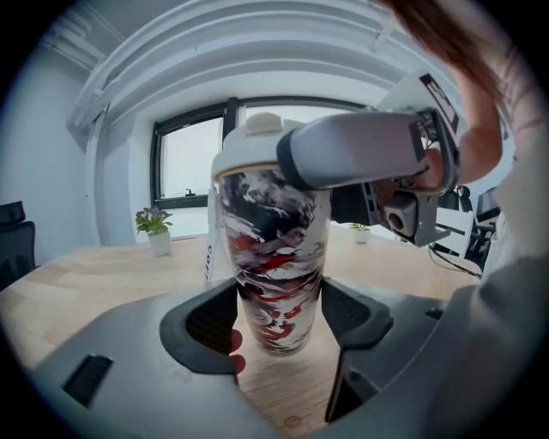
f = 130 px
Query: Find the travel cup. Give the pixel, then the depth in mm.
Result: column 274, row 258, 48 mm
Query: Which object has the greater depth, point column 226, row 109 or point column 274, row 329?
Result: Point column 226, row 109
Query: Which is at less depth: point column 196, row 254 or point column 171, row 287?
Result: Point column 171, row 287
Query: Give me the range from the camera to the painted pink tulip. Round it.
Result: This image doesn't seem to have a painted pink tulip in it.
